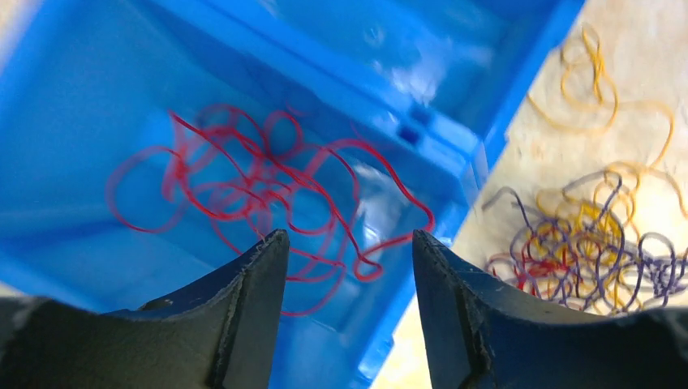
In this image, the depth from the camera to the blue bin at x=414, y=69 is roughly 27 centimetres.
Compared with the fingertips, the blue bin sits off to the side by 5 centimetres to the right.
